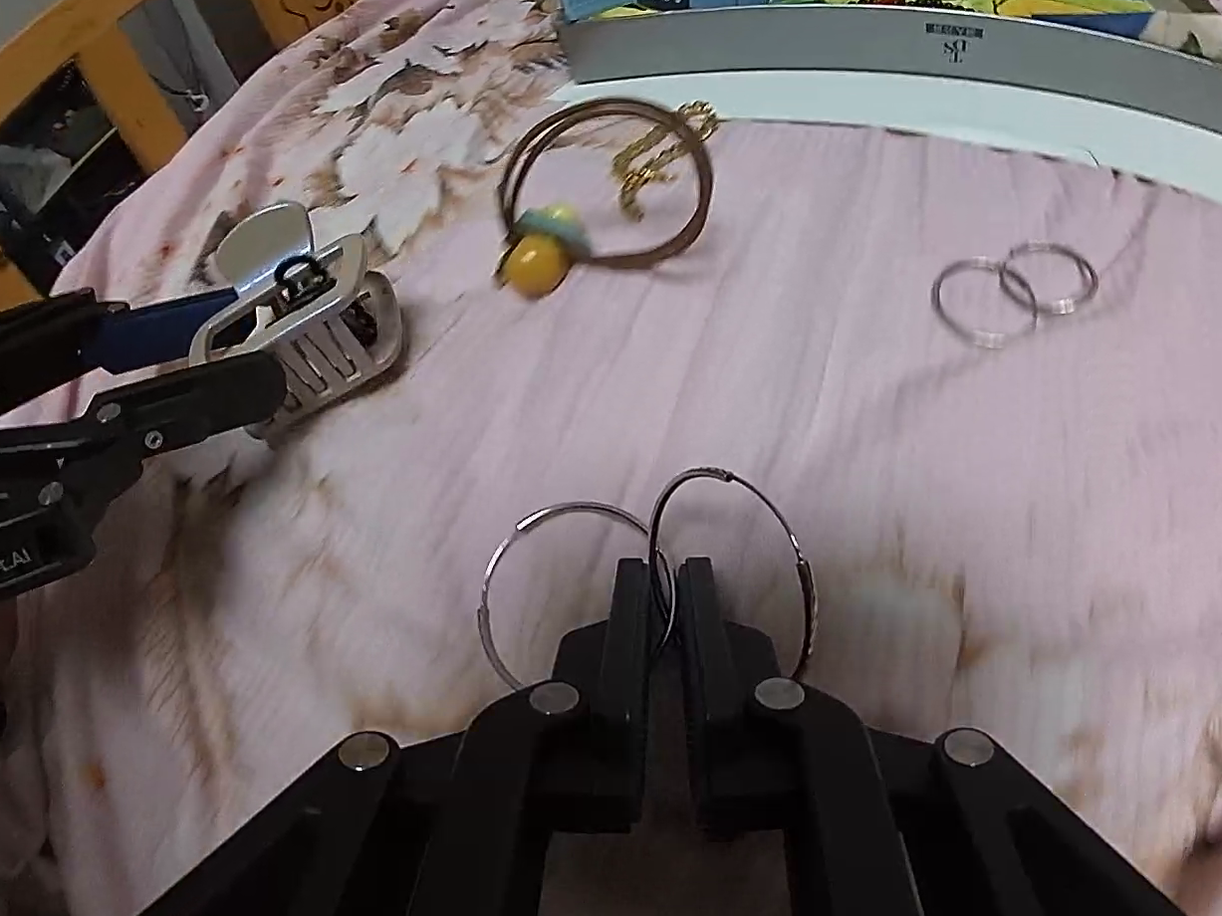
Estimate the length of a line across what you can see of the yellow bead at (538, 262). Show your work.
Physical size ~ 1.9 cm
Edge pixels: (517, 290), (556, 240)
Size in pixels = sqrt((556 - 517)**2 + (290 - 240)**2) = 63 px
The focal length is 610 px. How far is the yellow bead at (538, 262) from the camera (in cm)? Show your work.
Distance from the camera = focal length * physical size / size in pixels = 610 * 1.9 / 63 = 18.4 cm
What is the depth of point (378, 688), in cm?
11.5
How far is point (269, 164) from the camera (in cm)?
30.0
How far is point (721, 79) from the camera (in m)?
0.24
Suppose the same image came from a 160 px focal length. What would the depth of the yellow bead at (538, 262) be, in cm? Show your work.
Distance from the camera = focal length * physical size / size in pixels = 160 * 1.9 / 63 = 4.8 cm
